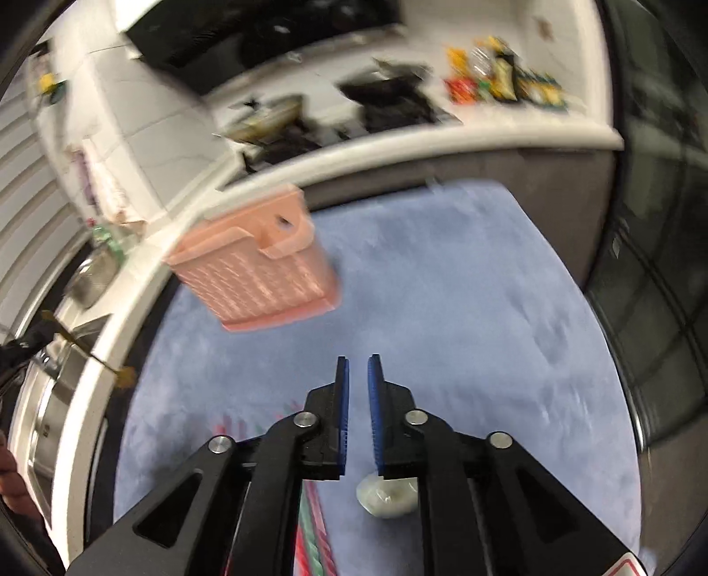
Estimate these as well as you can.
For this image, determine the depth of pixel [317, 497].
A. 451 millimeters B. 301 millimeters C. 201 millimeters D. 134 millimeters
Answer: C
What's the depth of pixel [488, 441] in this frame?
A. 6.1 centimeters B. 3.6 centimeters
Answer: A
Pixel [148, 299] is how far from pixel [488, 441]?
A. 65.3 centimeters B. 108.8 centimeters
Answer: A
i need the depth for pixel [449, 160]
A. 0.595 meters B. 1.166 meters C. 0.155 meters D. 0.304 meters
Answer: A
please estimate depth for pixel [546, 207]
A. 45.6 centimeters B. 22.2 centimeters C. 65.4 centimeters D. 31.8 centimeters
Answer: C
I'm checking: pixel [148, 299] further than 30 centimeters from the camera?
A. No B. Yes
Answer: B
